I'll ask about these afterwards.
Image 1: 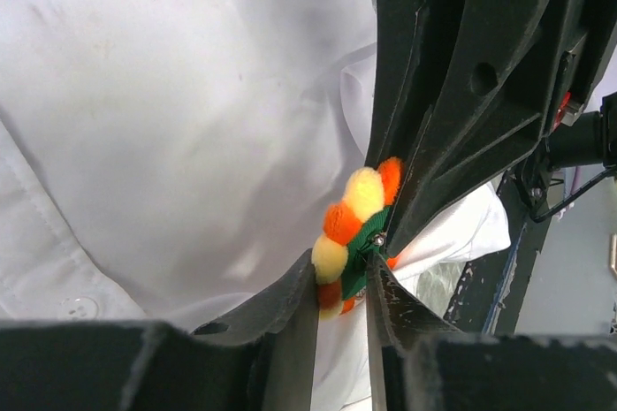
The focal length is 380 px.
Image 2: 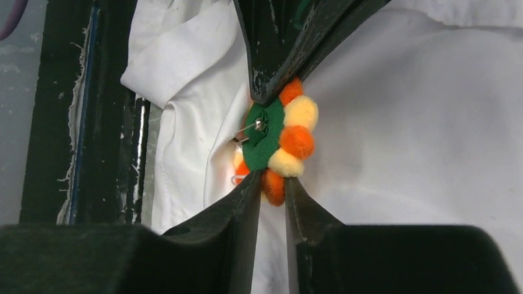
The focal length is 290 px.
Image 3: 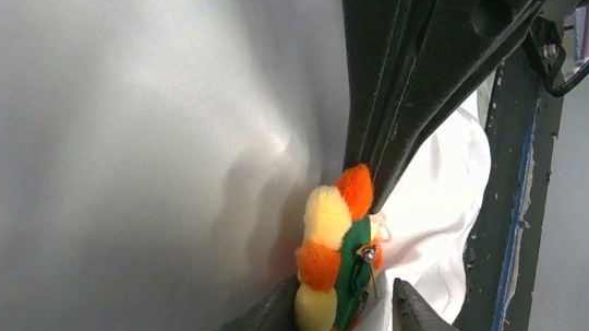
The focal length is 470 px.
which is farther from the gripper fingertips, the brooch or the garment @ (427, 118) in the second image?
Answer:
The garment.
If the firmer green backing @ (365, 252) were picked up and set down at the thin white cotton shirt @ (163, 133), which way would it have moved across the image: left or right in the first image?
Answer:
Left.
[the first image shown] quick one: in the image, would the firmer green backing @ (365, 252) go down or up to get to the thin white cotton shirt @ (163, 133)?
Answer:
Up.
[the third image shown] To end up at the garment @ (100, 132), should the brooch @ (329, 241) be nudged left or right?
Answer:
Left.
